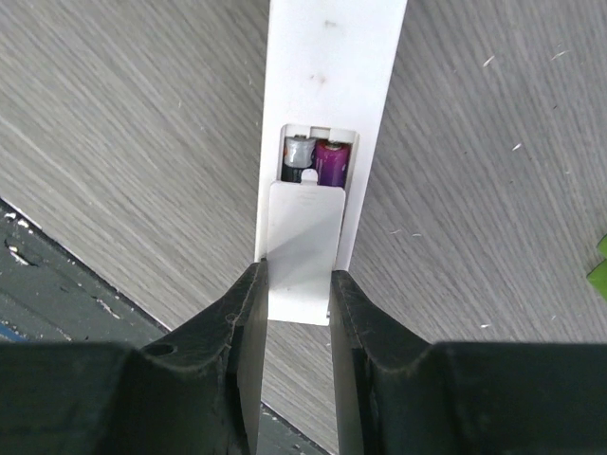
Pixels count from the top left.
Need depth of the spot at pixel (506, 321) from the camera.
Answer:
About 20.0 cm.
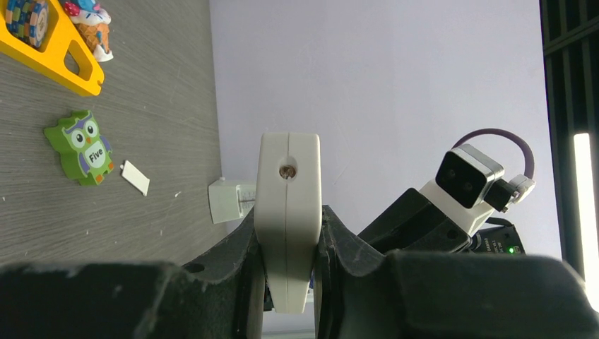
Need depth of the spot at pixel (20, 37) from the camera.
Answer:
About 24.7 cm.
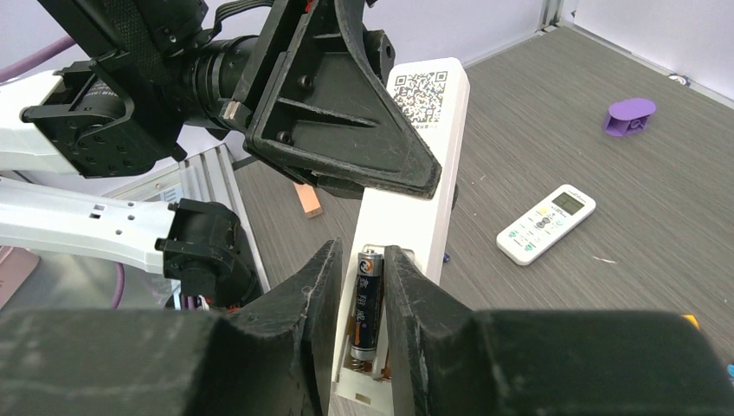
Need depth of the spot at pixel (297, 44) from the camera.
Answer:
About 17.3 cm.
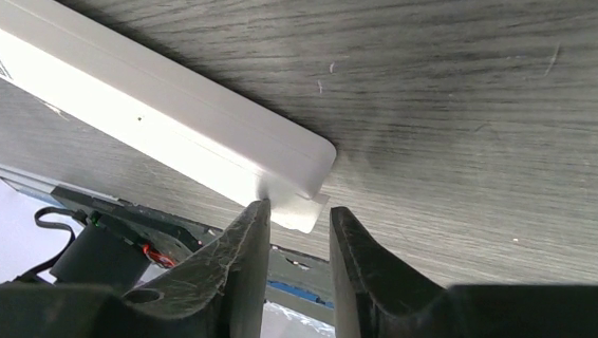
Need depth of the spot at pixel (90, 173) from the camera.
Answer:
About 33.4 cm.
